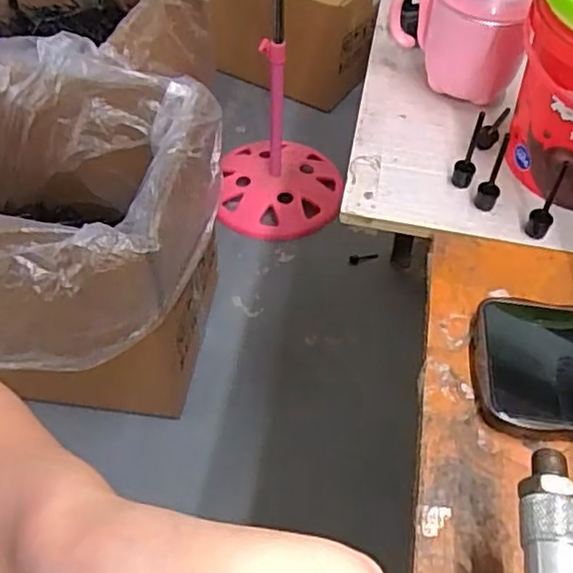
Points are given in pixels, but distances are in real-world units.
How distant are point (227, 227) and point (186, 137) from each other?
527 millimetres

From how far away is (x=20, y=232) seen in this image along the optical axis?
748 mm

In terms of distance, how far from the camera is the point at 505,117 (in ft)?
1.646

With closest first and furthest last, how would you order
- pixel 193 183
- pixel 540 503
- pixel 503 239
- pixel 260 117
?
pixel 540 503
pixel 503 239
pixel 193 183
pixel 260 117

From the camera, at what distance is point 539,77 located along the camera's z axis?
40.0cm

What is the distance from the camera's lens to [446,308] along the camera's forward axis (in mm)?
392

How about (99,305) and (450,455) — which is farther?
(99,305)

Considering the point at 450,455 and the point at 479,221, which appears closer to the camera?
the point at 450,455

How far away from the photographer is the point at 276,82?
1.253 metres

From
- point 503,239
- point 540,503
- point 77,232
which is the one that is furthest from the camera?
point 77,232

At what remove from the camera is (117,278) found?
2.493ft

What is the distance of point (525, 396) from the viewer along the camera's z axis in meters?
0.353

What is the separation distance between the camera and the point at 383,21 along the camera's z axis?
581mm

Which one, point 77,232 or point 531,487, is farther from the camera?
point 77,232

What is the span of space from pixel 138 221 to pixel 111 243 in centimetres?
8.0

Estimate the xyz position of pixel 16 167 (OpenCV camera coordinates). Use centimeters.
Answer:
(-45.2, -20.1, 107.4)

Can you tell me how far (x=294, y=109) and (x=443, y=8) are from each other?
1228 mm

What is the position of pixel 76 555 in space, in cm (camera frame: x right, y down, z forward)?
(-5.1, 6.4, 17.0)

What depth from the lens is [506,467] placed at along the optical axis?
1.104 ft

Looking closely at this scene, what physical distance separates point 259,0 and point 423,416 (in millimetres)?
1307

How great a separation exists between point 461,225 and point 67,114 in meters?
0.685

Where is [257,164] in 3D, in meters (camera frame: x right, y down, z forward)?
(-0.065, -0.276, 1.435)

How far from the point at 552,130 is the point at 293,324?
34.12 inches
